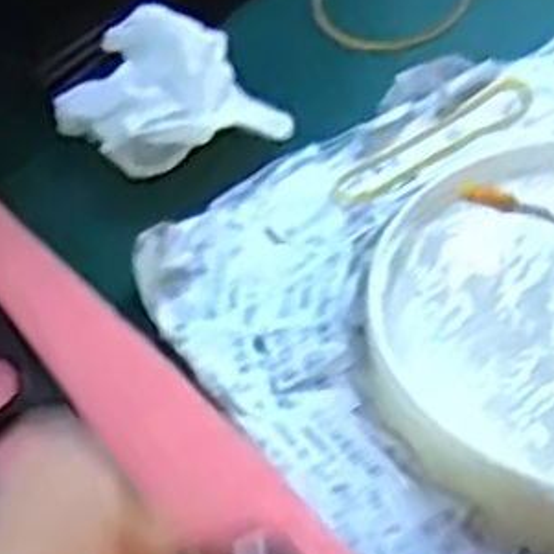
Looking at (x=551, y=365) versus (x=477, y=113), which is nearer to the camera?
(x=551, y=365)

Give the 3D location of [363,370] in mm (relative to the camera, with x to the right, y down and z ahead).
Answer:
(23, 25, 329)

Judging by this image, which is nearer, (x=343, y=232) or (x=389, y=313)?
(x=389, y=313)

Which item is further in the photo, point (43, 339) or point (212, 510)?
point (43, 339)

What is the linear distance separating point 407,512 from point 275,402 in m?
0.046

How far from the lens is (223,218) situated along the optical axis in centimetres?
36.5

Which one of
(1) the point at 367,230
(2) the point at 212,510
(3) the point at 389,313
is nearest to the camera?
(2) the point at 212,510

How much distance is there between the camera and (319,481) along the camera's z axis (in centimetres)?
30.6

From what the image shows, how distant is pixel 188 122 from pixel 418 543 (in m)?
0.144

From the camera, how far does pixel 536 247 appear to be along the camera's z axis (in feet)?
1.119

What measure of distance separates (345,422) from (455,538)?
0.139 ft

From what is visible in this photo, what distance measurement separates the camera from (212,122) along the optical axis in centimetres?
37.0

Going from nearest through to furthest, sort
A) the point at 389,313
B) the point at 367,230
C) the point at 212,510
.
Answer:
1. the point at 212,510
2. the point at 389,313
3. the point at 367,230

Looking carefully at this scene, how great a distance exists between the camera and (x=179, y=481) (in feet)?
0.976

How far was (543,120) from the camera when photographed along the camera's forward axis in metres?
0.392

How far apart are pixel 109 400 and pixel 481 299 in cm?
10.0

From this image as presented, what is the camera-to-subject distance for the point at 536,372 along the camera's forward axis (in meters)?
0.313

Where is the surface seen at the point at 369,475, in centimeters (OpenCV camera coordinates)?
(2.3, 4.9, 30.7)

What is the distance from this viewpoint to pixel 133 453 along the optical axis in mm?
303

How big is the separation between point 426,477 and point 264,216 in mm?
99

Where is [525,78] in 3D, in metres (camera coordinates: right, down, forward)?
(0.078, -0.063, 0.402)

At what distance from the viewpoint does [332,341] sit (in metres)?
0.329

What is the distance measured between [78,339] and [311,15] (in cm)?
16.3
